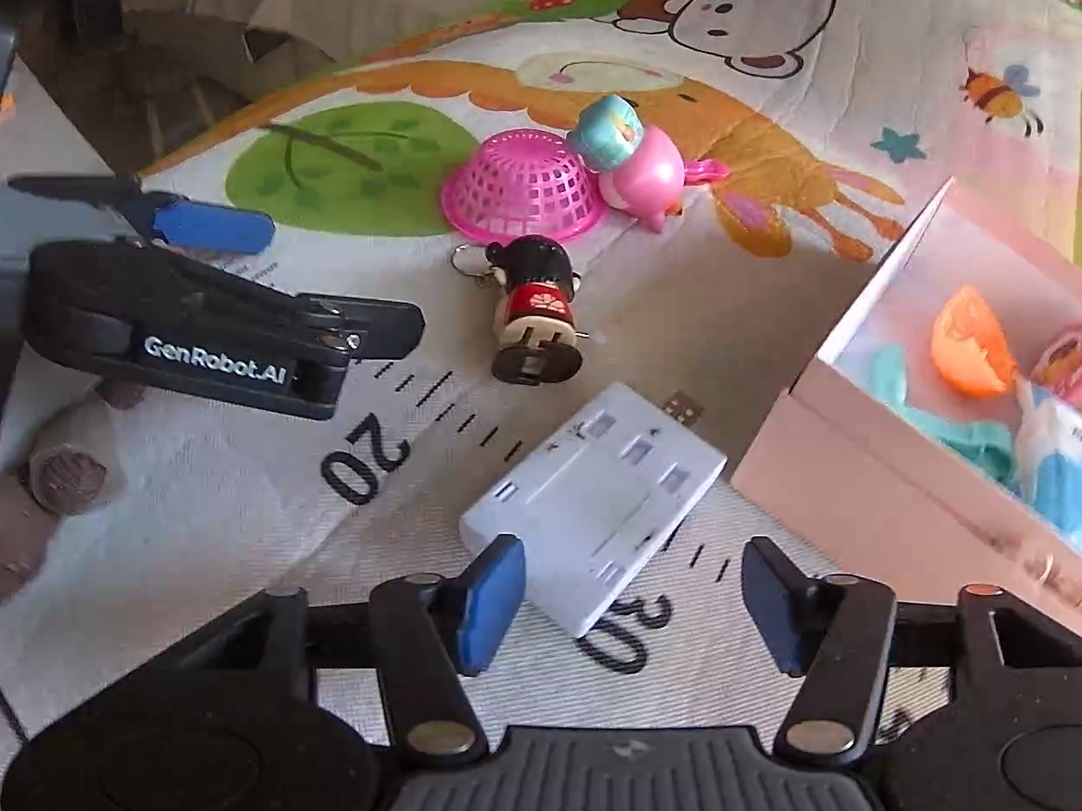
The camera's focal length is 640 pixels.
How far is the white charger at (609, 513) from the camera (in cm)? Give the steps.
Physical size ~ 5.0 cm
Endpoints: (534, 450), (654, 552)
Apparent size = sqrt((654 - 534)**2 + (552 - 450)**2) = 157 px
Distance = focal length * physical size / apparent size = 640 * 5.0 / 157 = 20.4 cm
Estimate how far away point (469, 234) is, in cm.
28.3
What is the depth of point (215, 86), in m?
1.061
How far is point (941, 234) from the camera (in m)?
0.308
